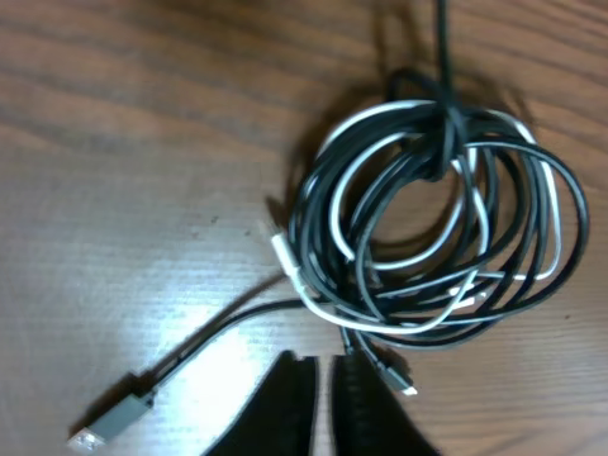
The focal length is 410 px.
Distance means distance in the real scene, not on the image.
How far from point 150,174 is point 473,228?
15.0cm

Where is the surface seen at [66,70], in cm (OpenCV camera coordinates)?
(-8.5, -5.6, 15.0)

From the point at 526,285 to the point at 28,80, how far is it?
0.724ft

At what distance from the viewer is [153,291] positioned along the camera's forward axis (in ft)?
0.604

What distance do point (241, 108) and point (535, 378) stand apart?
0.257m

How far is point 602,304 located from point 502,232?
4.37 inches

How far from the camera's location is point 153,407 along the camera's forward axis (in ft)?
0.664

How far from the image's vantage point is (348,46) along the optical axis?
6.76 inches

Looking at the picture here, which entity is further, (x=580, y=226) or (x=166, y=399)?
(x=166, y=399)

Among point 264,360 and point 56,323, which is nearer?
point 56,323

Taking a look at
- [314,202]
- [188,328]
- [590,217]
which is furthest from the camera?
[590,217]

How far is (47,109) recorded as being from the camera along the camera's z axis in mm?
152

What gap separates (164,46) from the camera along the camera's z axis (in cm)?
15.5

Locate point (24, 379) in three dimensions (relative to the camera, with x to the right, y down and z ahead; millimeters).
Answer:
(-120, 65, 182)

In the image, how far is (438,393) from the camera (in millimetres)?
250

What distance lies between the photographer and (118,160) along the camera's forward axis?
164mm

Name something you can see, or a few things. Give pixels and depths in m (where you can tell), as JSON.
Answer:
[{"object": "table", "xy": [56, 166], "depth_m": 0.159}, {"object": "cables", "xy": [437, 146]}]

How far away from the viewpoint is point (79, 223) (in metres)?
0.168
